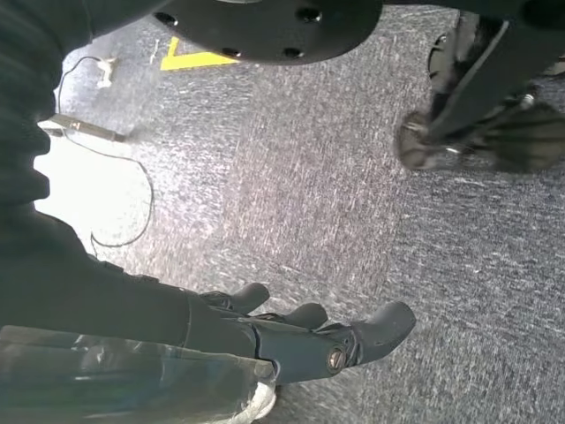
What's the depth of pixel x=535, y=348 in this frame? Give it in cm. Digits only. 47.5
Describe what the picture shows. A dark robotic hand with several fingers extends over a grey carpeted floor, with other dark robot parts at the top and right, a yellow marking near the top, and a thin dark cable on the left.
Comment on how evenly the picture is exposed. The exposure is uneven, with a very bright, washed-out patch on the left side.
